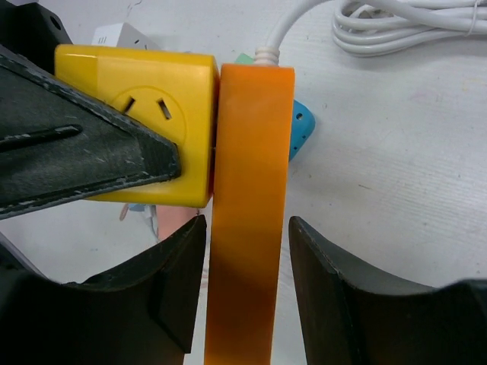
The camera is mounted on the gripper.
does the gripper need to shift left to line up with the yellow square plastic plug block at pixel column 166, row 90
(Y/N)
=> Y
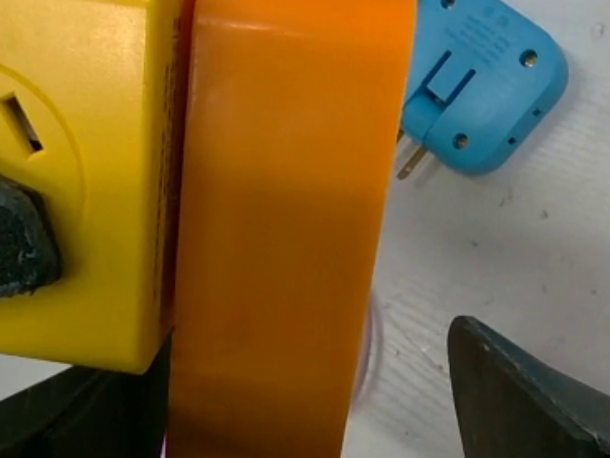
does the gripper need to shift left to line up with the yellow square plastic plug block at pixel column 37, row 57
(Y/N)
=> Y
